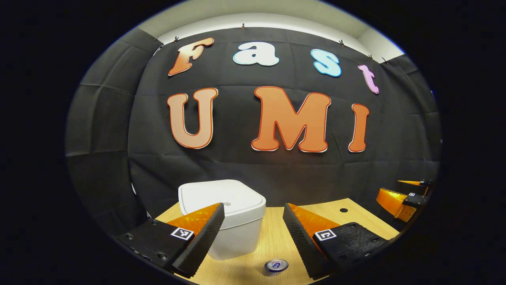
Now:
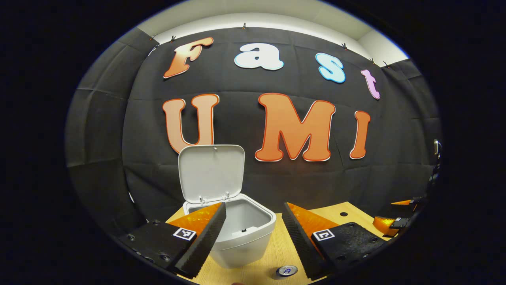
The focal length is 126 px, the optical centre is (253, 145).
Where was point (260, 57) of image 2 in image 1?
[257, 54]
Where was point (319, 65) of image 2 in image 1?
[314, 61]
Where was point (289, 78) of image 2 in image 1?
[284, 73]
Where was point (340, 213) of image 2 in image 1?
[340, 209]
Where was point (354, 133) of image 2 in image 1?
[351, 126]
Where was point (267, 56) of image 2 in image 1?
[263, 53]
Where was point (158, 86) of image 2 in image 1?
[163, 83]
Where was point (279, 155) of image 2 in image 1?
[275, 145]
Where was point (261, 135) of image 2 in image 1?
[257, 125]
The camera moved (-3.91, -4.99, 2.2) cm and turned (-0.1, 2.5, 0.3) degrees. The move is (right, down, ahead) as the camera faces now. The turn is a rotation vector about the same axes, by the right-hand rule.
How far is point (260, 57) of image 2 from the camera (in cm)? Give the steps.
Same point in image 1: (257, 54)
Lens distortion: too large to triangulate
Depth by eye ≈ 47.9 cm
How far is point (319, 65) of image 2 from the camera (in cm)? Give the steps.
Same point in image 1: (314, 61)
Lens distortion: too large to triangulate
Depth by eye ≈ 47.9 cm
